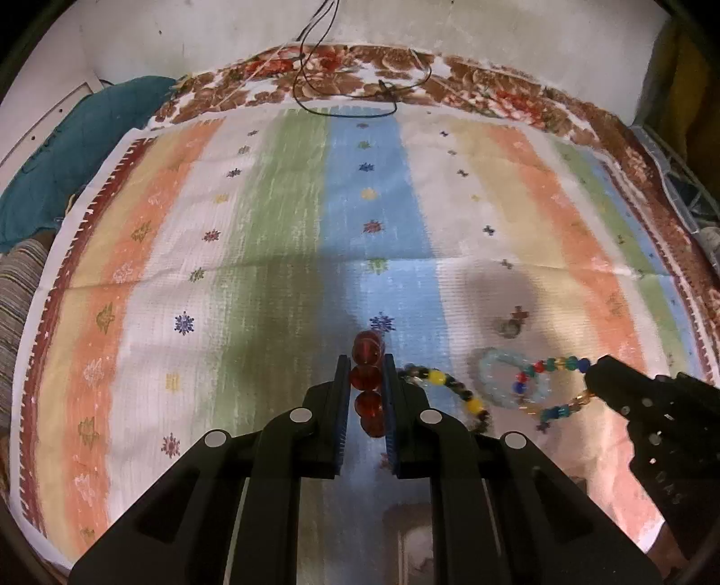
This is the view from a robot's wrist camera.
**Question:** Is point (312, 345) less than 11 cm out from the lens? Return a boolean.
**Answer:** False

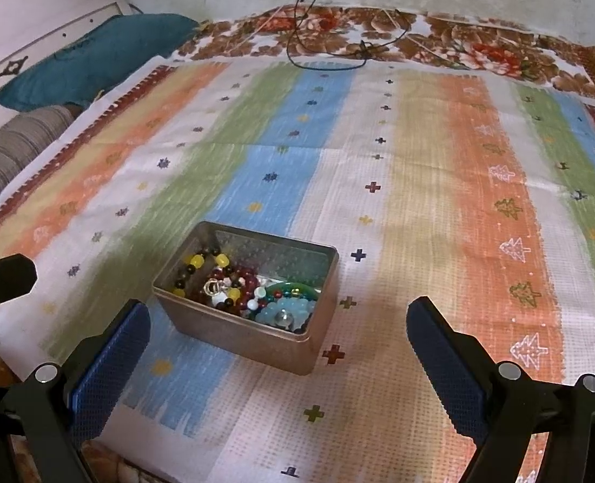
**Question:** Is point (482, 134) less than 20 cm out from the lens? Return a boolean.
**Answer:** False

